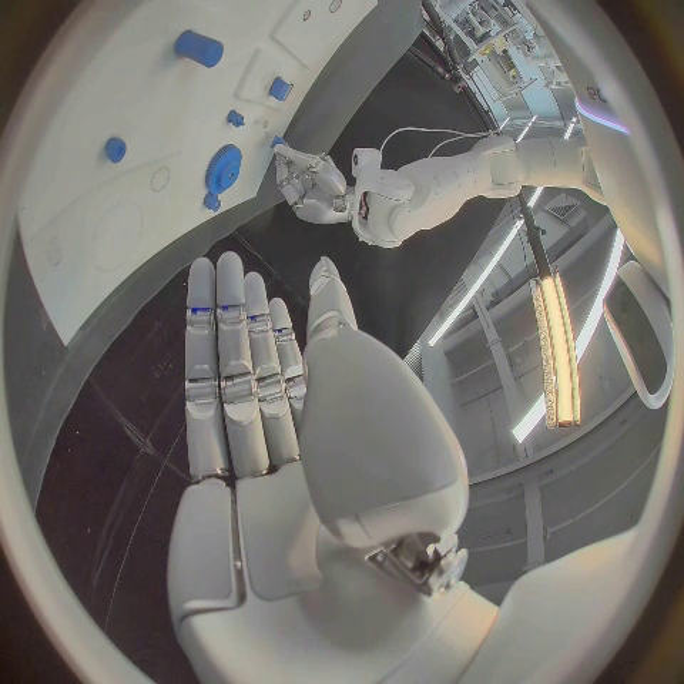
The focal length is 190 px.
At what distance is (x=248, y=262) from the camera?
80.5cm

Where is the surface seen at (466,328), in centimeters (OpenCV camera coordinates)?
(188.3, -14.8, 238.8)

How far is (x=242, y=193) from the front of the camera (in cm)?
30.7

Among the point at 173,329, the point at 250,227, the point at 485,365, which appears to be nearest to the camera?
the point at 173,329

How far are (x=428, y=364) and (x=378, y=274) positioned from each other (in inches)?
57.29

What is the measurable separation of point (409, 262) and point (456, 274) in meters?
0.388

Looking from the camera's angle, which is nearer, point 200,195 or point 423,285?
point 200,195

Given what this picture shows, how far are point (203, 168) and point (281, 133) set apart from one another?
0.178m

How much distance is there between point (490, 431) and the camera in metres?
1.934

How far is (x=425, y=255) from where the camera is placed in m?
1.150

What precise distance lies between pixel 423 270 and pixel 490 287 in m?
2.271

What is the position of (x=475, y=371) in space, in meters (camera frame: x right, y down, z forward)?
(1.998, 0.343, 2.317)

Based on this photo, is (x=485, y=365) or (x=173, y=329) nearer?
(x=173, y=329)

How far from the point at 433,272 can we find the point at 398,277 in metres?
0.268

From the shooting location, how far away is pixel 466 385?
239.5cm

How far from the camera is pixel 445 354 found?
2620mm

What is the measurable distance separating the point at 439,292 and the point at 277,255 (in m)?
1.096

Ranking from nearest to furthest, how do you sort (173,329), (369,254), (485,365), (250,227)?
1. (173,329)
2. (250,227)
3. (369,254)
4. (485,365)

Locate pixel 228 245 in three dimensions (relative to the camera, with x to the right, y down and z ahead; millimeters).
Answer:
(-479, -343, 742)

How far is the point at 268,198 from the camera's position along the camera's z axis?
0.444 metres

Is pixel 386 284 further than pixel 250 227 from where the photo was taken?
Yes

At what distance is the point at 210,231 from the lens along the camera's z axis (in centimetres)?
28.6

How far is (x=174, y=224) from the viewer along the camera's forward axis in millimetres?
182
